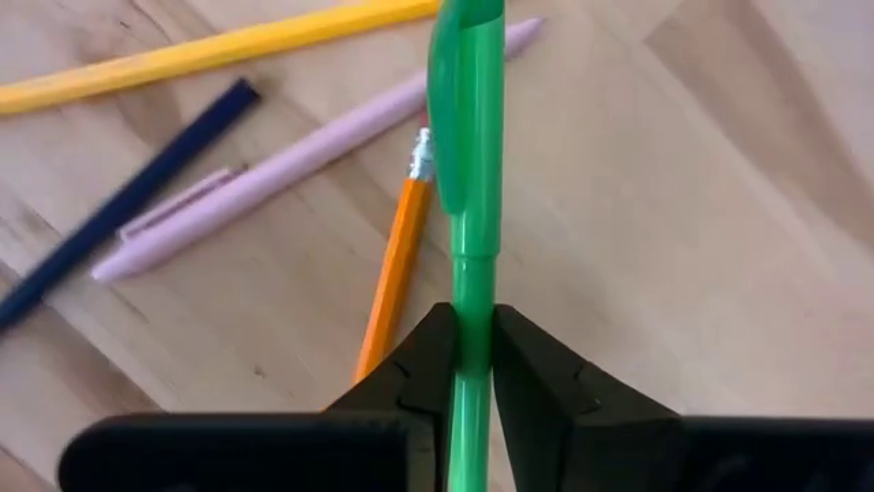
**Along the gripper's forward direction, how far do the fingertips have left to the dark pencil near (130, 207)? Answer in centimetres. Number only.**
3.3

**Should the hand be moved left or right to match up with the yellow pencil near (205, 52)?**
left

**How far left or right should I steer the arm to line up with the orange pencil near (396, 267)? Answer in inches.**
0.9 left

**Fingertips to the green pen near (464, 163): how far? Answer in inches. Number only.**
1.6

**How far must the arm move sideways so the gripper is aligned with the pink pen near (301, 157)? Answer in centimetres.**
5.2 left

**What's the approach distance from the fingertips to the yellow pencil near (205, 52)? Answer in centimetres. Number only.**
4.2

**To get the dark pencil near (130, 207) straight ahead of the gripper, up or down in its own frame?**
up

